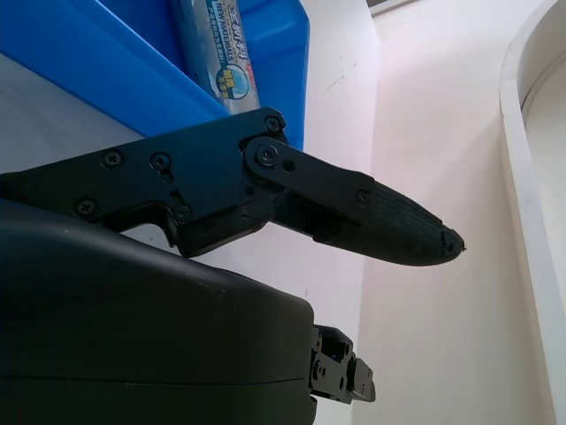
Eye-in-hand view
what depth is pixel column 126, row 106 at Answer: roughly 18.2 cm
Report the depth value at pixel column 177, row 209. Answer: roughly 8.0 cm
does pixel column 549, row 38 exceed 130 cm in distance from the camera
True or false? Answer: false
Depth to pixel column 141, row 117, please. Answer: roughly 19.1 cm
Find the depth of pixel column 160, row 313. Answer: roughly 6.1 cm
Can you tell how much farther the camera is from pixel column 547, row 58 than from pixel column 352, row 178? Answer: roughly 60.8 cm
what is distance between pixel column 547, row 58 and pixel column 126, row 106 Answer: roughly 84.2 cm
